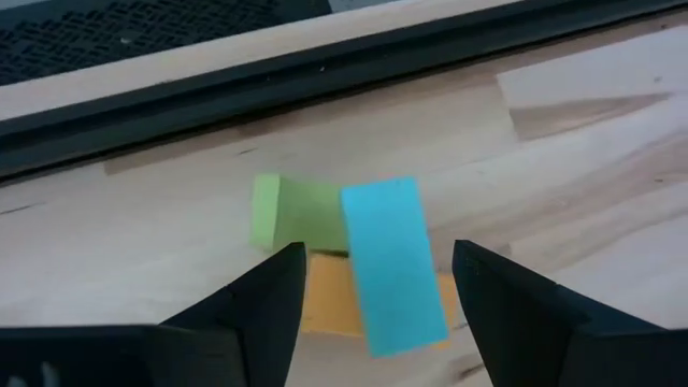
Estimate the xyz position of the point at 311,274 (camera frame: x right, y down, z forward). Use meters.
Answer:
(-0.014, 0.029, 0.131)

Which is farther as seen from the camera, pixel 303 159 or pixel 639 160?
pixel 639 160

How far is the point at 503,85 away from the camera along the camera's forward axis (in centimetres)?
18.2

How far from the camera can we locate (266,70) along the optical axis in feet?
0.497

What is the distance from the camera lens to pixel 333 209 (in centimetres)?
14.9

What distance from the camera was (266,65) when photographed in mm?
152

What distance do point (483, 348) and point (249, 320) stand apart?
0.060 m

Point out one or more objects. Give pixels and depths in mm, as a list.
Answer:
- light green block [299, 215]: 140 mm
- orange block [326, 307]: 130 mm
- cyan brick [392, 267]: 120 mm

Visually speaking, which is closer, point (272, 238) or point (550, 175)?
point (272, 238)

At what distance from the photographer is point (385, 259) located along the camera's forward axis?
12.0 cm

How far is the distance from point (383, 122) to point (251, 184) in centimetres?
7.1

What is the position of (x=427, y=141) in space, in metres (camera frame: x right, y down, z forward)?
(0.040, -0.028, 0.174)

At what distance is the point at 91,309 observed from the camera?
5.82 inches

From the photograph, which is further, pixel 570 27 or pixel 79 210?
pixel 570 27

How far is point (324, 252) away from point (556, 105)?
0.147 metres

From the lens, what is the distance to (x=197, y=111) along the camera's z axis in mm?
149

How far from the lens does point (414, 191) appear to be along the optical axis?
0.408 ft

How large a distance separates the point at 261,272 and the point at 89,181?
12.1cm
